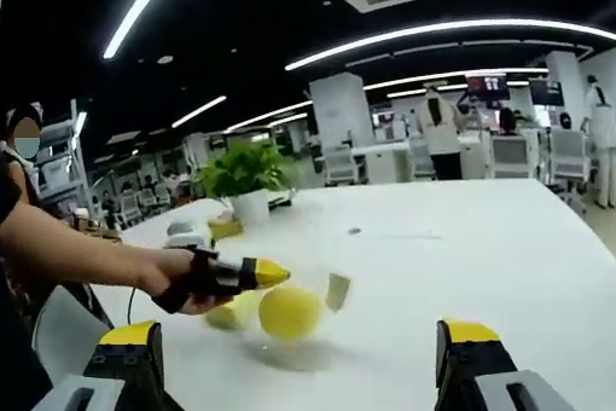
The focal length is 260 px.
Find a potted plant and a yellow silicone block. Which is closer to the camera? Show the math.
Potted plant: pixel (249, 169), depth ≈ 91.0 cm
Yellow silicone block: pixel (289, 308), depth ≈ 31.0 cm
Compare the depths: 31.0 < 91.0
Closer to the camera: yellow silicone block
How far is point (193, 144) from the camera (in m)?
5.183
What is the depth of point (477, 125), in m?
2.525
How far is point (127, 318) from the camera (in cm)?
45.7
